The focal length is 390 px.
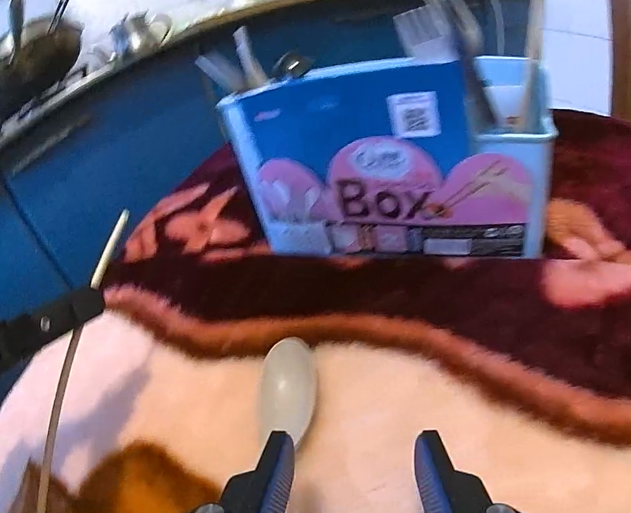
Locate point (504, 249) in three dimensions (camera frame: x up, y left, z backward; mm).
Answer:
(8, -111, -213)

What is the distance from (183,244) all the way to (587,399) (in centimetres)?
34.6

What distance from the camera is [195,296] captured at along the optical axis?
0.256m

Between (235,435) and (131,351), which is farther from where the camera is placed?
(131,351)

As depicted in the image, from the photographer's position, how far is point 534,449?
117mm

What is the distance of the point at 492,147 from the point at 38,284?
2.263 feet

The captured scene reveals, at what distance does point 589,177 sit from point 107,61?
1090 millimetres

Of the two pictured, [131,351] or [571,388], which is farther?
[131,351]

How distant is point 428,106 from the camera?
17.2 cm

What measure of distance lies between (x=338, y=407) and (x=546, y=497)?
9.5 cm

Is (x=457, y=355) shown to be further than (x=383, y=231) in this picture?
No

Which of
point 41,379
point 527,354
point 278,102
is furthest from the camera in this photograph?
point 41,379

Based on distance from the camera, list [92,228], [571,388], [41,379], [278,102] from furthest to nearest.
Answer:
[92,228] > [41,379] > [278,102] > [571,388]

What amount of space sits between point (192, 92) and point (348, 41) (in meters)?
0.353

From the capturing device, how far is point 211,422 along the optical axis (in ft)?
0.566

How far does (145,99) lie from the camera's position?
1.891 ft

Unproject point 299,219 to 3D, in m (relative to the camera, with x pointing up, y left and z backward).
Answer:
(0.024, 0.010, -0.249)

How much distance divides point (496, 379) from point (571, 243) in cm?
14.5

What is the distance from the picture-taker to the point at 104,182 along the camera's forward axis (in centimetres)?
58.3

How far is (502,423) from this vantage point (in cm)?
13.1

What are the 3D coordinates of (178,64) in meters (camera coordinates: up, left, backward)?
(0.342, 0.237, -0.585)

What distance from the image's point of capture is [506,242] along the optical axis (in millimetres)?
209

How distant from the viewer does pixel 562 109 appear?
16.10 inches
